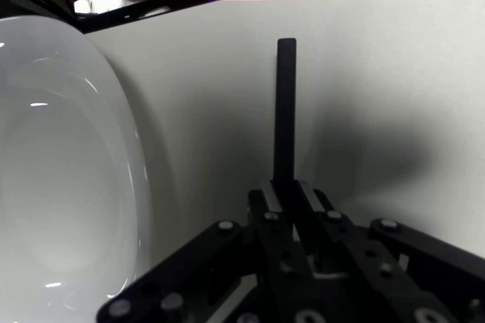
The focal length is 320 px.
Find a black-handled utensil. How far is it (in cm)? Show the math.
Pixel: (285, 106)
Edge pixels: (283, 183), (286, 38)
Apparent span = √((286 - 283)² + (183 - 38)²) = 145 px
Actual span ≈ 7.4 cm
Distance = focal length · actual span / apparent span = 320 · 7.4 / 145 = 16.3 cm
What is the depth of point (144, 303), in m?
0.084
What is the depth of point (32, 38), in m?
0.184
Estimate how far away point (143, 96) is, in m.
0.203
